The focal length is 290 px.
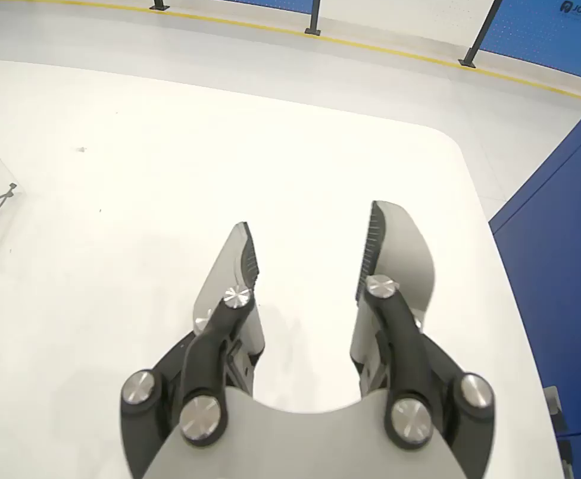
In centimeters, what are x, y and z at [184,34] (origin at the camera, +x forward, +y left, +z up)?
(221.7, 86.5, 169.5)

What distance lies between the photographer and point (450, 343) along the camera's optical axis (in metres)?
0.229

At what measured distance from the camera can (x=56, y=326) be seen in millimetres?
208

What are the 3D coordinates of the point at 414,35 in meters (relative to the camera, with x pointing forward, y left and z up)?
(2.395, -1.144, 1.865)

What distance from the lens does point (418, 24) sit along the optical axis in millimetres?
2312

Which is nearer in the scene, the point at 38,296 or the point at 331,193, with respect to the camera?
the point at 38,296

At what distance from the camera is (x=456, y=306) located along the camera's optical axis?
249mm

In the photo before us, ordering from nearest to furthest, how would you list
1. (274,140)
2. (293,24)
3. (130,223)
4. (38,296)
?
(38,296)
(130,223)
(274,140)
(293,24)

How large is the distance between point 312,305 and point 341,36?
3040 millimetres

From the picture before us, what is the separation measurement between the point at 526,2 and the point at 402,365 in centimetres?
329.5

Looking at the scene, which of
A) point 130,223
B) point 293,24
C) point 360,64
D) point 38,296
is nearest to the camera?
point 38,296

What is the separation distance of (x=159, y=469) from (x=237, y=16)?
3.312m

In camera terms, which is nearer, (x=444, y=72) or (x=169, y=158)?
(x=169, y=158)

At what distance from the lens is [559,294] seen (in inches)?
11.68

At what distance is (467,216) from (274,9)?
2.992 m

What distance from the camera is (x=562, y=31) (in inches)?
80.06

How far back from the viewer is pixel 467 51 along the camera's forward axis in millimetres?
2372

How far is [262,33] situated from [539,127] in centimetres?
234.1

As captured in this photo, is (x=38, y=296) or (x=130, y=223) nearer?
(x=38, y=296)

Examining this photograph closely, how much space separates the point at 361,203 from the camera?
1.026 ft

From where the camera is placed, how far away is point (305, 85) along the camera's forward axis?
6.260 feet

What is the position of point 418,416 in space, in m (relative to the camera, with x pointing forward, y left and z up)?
(0.056, -0.026, -0.035)

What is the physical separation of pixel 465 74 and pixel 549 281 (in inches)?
109.30
